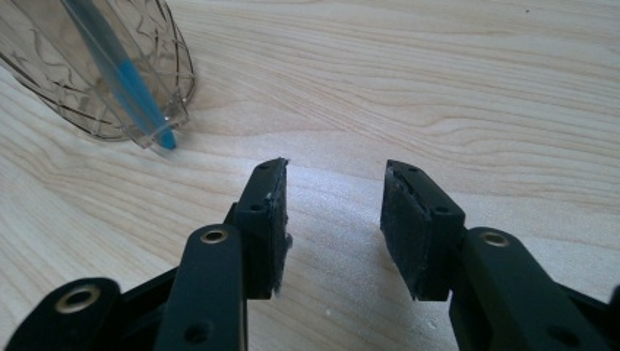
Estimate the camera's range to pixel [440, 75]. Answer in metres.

0.16

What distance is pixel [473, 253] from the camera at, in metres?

0.07

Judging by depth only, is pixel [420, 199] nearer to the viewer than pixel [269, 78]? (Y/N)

Y.

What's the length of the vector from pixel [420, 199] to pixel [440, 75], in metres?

0.11

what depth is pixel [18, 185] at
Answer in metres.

0.15

